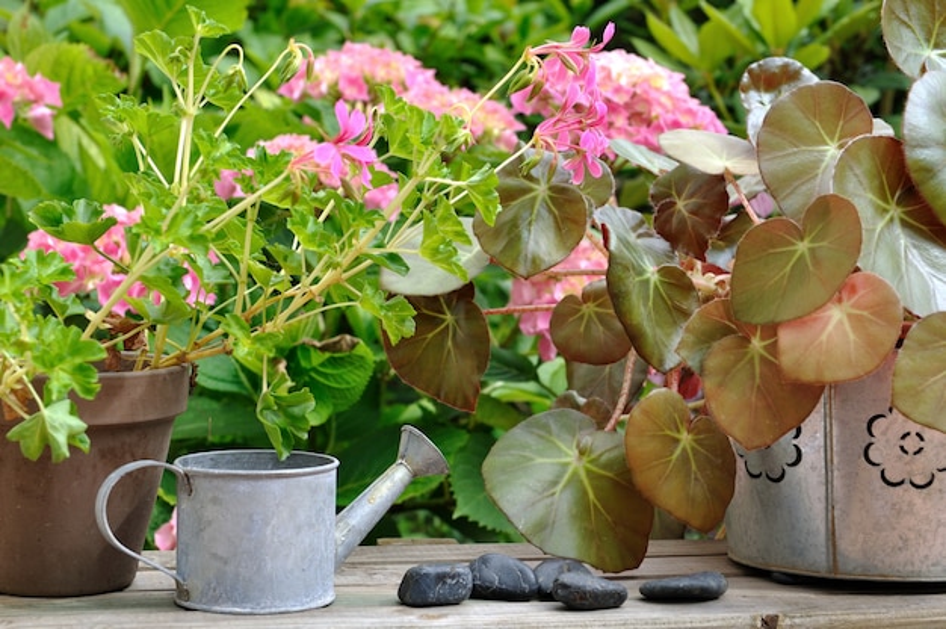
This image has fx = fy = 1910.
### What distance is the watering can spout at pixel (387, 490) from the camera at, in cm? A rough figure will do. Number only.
113

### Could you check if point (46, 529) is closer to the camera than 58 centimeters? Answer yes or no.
no

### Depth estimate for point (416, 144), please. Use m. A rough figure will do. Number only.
1.03

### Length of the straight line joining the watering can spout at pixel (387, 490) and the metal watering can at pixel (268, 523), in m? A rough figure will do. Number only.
0.11

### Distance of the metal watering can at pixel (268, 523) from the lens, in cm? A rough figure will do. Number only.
104

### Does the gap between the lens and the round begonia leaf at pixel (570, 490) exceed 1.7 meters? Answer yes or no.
no

